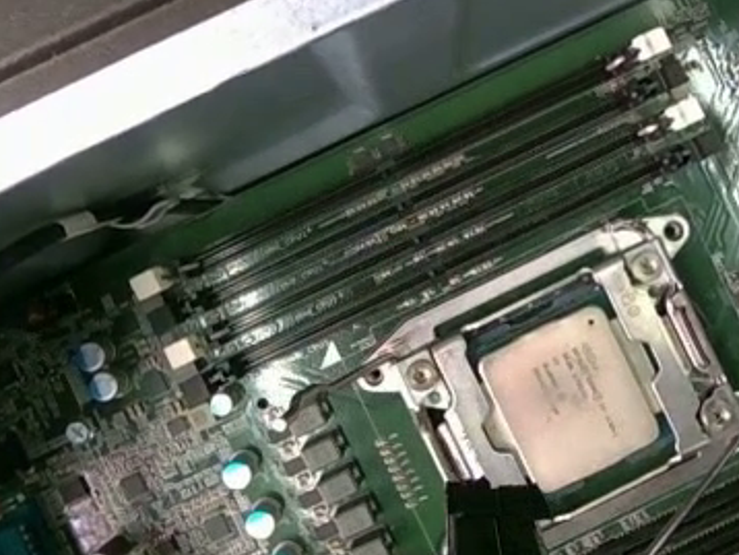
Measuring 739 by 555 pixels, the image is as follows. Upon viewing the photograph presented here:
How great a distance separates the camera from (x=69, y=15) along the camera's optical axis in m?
0.082

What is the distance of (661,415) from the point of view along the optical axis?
0.735 ft

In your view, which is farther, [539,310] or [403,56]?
[539,310]

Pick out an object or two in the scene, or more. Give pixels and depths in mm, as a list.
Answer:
- cpu cover (692, 343): 221 mm

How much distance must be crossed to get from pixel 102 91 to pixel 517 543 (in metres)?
0.089

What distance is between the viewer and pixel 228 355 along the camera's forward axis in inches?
9.20

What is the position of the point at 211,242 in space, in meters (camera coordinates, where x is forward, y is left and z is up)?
(0.235, 0.044, 0.010)

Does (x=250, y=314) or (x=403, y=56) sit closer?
(x=403, y=56)

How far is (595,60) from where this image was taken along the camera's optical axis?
8.71 inches

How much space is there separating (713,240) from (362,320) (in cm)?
10.2

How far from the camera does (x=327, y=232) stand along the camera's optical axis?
23.2 centimetres

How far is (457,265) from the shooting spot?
0.229 m

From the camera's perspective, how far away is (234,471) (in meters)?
0.232

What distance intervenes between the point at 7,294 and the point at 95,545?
77mm

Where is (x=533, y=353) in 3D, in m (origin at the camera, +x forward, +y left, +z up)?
(0.223, -0.045, -0.021)

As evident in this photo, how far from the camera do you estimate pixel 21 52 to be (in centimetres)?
8.3

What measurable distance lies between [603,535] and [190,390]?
4.77 inches
